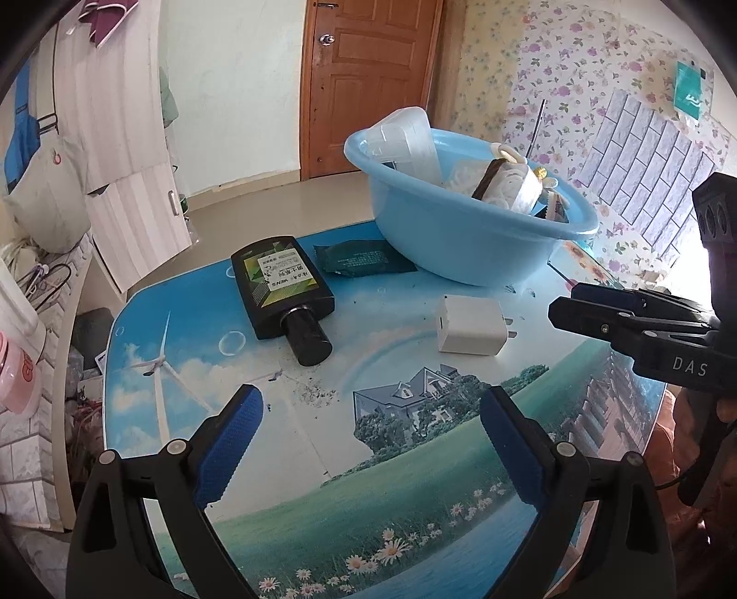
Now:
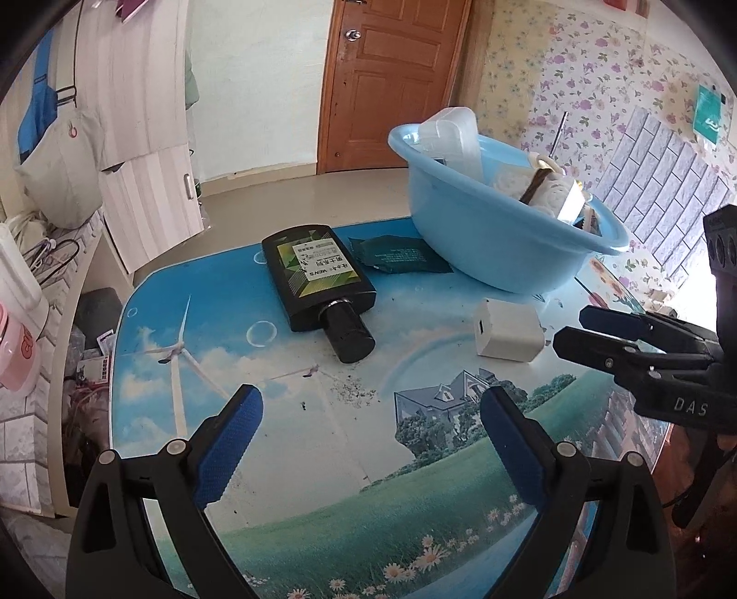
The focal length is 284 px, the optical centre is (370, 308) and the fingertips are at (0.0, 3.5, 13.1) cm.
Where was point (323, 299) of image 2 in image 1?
[284, 307]
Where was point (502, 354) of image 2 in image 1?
[465, 349]
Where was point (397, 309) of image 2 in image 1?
[358, 312]
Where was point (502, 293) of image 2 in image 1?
[468, 287]
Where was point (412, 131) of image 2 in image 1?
[364, 136]
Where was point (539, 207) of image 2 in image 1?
[493, 199]
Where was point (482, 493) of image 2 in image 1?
[443, 488]
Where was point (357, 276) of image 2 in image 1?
[316, 283]
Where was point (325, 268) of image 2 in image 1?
[287, 278]
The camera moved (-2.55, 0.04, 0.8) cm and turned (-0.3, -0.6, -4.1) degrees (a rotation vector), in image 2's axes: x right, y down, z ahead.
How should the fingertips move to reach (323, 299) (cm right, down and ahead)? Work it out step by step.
Same point in image 1: (284, 307)
Lens distortion: too large to triangulate
Depth ≈ 16.7 cm
Right of the camera = (x − centre x) × depth ÷ focal length = (323 − 370) × 16.7 ÷ 284 = -2.8 cm
Down from the camera = (y − centre y) × depth ÷ focal length = (299 − 308) × 16.7 ÷ 284 = -0.5 cm
Offset = (right, down, depth) − fingertips = (-2.8, -0.5, 16.7) − (0.0, 3.5, 13.1) = (-2.8, -4.0, 3.6) cm
Would the fingertips close on that exact spot? no
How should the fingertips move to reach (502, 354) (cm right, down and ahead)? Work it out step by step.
Same point in image 1: (465, 349)
Lens distortion: too large to triangulate
Depth ≈ 17.4 cm
Right of the camera ≈ 8.9 cm
Down from the camera ≈ 3.1 cm
Offset = (right, down, depth) − fingertips = (8.9, 3.1, 17.4) − (0.0, 3.5, 13.1) = (8.9, -0.4, 4.3) cm
Would the fingertips close on that exact spot? no
